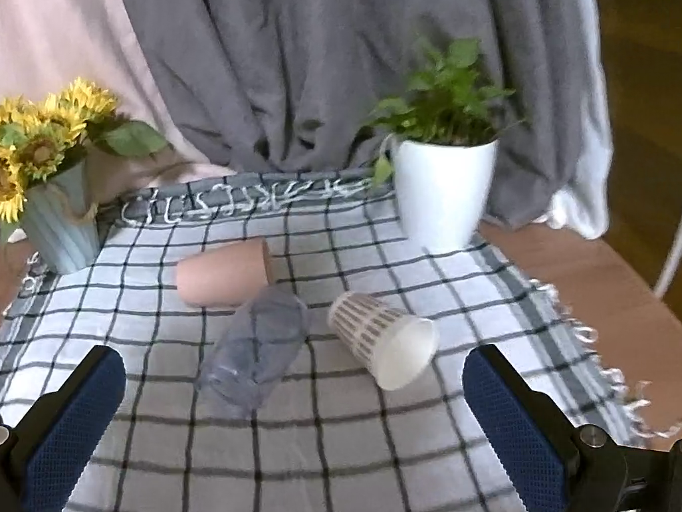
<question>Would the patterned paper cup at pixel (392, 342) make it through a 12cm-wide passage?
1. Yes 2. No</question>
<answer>1</answer>
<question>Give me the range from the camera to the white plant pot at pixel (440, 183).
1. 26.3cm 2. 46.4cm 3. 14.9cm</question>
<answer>2</answer>
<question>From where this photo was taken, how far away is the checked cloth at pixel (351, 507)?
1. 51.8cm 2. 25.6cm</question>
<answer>2</answer>
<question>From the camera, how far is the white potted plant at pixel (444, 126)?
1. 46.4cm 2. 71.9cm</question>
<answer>1</answer>
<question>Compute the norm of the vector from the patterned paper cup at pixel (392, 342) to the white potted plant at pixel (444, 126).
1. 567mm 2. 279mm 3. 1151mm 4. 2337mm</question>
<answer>2</answer>
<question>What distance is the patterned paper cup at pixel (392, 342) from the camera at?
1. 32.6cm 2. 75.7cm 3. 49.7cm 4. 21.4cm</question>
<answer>1</answer>
